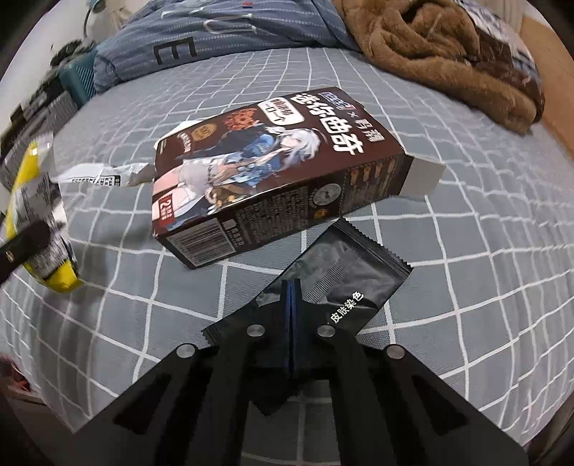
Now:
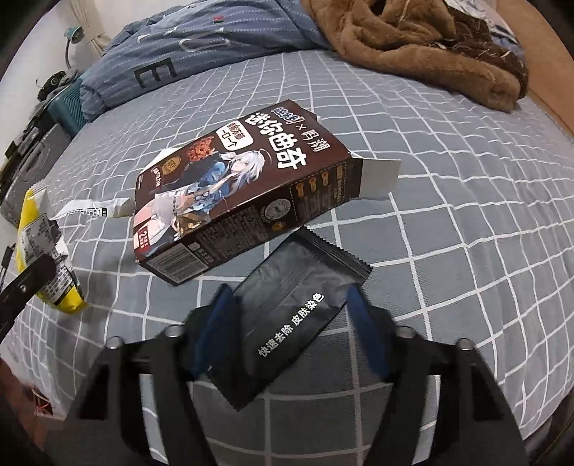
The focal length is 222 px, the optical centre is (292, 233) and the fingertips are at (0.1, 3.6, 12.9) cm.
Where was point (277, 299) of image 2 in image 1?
[316, 296]
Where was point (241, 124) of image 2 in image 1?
[288, 101]
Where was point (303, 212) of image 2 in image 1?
[347, 202]
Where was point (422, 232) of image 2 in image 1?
[454, 237]
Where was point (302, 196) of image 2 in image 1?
[353, 185]
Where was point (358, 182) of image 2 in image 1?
[402, 179]
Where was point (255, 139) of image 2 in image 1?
[306, 118]
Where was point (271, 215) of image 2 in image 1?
[318, 200]
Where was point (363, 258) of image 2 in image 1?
[403, 258]
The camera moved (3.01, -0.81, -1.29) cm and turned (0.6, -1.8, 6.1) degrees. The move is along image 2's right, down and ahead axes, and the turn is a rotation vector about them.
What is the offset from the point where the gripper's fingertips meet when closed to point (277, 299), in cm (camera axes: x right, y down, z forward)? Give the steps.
In image 1: (316, 296)
Lens distortion: small
With the camera's turn undone = (316, 296) rotated by (-0.6, 1.8, -6.1) degrees = (330, 295)
Disparity in x = 330 - 277 = 53 px
Pixels from centre = 330 - 292 = 38 px
Depth = (focal length * move right - pixels from centre * move ahead) / disparity = (222 * 3.01 - 38 * (-1.29)) / 53 = (668.22 - (-49.02)) / 53 = 717.24 / 53 = 13.5 cm
Right of the camera = (x - centre x) * depth / focal length = (277 - 292) * 13.5 / 222 = -0.9 cm
Down from the camera = (y - centre y) * depth / focal length = (299 - 233) * 13.5 / 222 = 4.0 cm
Offset = (right, down, depth) - fingertips = (-0.9, 4.0, 13.5) - (0.1, 3.6, 12.9) = (-1.0, 0.4, 0.6) cm
Is that point where the fingertips would close? yes
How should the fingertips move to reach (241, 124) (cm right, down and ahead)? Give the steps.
In image 1: (288, 101)
Lens distortion: too large to triangulate
Depth ~ 15.3 cm
Right of the camera ~ -3.9 cm
Down from the camera ~ -8.4 cm
Offset = (right, down, depth) - fingertips = (-3.9, -8.4, 15.3) - (0.1, 3.6, 12.9) = (-4.0, -12.0, 2.4) cm
Is that point where the fingertips would close? no
